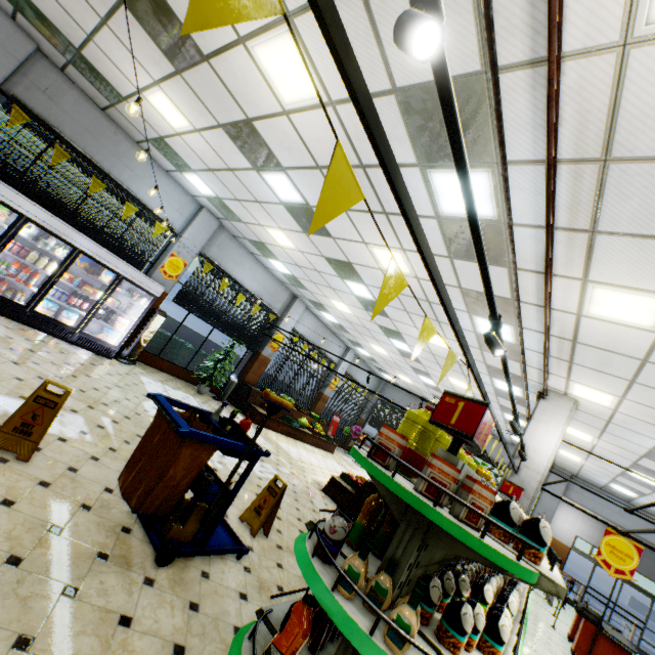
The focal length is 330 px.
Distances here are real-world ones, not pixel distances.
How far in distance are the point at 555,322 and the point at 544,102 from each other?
365cm

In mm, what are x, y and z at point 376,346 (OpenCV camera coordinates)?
(2049, 798, 13805)

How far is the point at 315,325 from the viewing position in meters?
15.3

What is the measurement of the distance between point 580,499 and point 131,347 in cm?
1859

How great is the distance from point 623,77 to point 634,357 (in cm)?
429

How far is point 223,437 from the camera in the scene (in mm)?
3164

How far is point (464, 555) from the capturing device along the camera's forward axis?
1624mm

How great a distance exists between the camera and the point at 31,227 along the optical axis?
690 centimetres

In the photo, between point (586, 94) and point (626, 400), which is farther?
point (626, 400)

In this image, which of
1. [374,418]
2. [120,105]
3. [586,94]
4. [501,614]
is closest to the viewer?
[501,614]

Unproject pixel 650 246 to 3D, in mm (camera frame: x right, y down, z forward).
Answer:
(3189, -804, 3234)

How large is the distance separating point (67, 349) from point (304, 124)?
272 inches

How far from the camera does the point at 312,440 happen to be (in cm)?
1446

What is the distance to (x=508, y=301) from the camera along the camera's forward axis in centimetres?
545

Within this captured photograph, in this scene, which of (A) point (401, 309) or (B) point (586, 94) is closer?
(B) point (586, 94)

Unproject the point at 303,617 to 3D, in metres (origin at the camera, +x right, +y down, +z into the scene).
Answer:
(-0.12, 1.45, 1.63)

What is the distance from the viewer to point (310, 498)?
7422 millimetres

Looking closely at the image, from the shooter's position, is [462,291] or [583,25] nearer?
[583,25]

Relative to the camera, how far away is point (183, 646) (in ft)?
7.97

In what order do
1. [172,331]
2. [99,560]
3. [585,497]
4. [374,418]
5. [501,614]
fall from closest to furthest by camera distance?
1. [501,614]
2. [99,560]
3. [585,497]
4. [172,331]
5. [374,418]

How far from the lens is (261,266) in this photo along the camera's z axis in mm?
12234

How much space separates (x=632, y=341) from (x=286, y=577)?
5630 mm

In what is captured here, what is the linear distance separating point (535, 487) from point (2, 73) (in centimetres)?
1370
